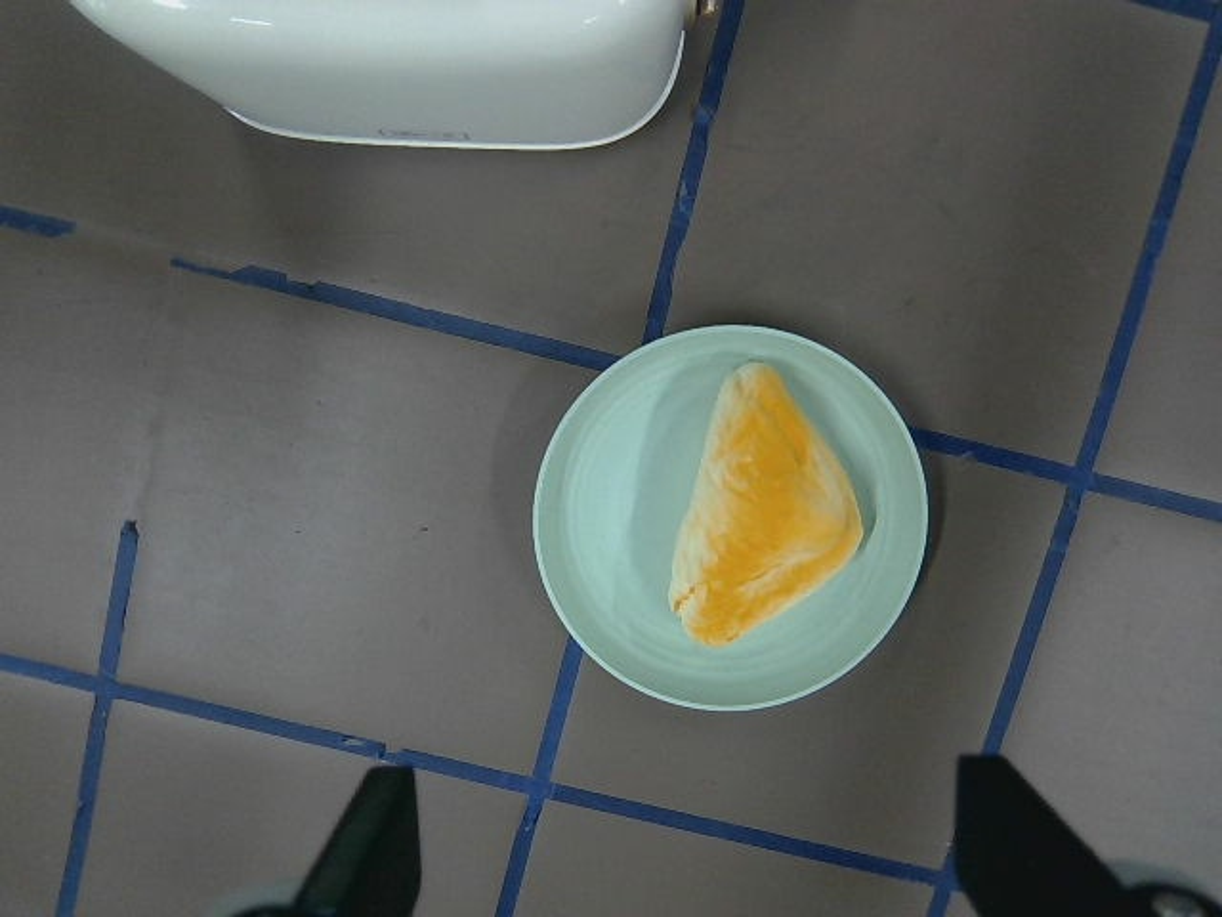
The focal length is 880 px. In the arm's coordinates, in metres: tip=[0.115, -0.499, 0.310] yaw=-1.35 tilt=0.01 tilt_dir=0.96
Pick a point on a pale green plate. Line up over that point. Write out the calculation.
Pale green plate: pixel (613, 516)
Spot straight below the gripper: (645, 520)
Gap right in the image ≈ -0.017 m
Gap up in the image ≈ 0.003 m
Image right, in the arm's axes = (cos(yaw), sin(yaw)) = (cos(-1.35), sin(-1.35)) = (0.219, -0.976)
Image up, in the arm's axes = (-sin(yaw), cos(yaw)) = (0.976, 0.219)
Move = gap right × image right + gap up × image up = -0.017 × (0.219, -0.976) + 0.003 × (0.976, 0.219) = (-0.001, 0.017) m
New position = tip + move = (0.115, -0.499) + (-0.001, 0.017) = (0.114, -0.482) m
Distance to move = √((-0.001)² + 0.017²) = 0.017 m
Lined up to begin with (within 0.02 m)? 0.017 < 0.02, so yes
